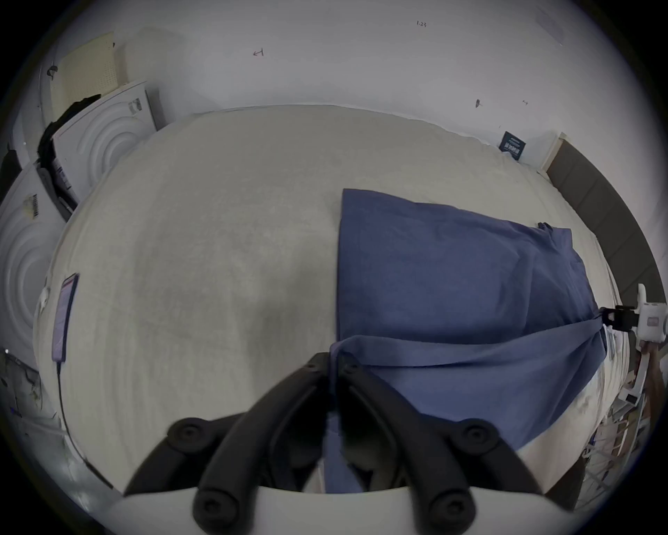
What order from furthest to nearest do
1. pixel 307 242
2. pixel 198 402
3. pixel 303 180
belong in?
1. pixel 303 180
2. pixel 307 242
3. pixel 198 402

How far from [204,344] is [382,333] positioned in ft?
0.478

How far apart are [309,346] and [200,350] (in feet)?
0.299

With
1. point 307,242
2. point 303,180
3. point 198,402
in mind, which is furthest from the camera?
point 303,180

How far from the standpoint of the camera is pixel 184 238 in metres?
0.177

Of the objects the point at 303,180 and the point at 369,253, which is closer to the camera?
the point at 369,253

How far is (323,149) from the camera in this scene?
278mm

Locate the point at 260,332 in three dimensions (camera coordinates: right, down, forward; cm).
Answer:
(-5.7, 4.9, 14.1)

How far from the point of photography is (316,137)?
305 millimetres

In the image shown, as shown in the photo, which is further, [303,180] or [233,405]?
[303,180]

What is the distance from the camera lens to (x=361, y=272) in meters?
0.170

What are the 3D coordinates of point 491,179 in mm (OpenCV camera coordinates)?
(339, -191, 310)

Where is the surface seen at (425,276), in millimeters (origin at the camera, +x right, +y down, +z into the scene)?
(87, 8, 177)

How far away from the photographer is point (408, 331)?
0.153 m

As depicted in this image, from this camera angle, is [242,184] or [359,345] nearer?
[359,345]

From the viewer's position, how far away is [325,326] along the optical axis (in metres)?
0.148

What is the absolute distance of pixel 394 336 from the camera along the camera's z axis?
15.0 cm

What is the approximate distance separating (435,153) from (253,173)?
345mm

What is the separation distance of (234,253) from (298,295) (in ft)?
0.251

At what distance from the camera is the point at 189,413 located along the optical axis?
0.333 feet

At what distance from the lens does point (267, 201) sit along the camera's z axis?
208 mm

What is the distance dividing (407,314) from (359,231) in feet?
0.292
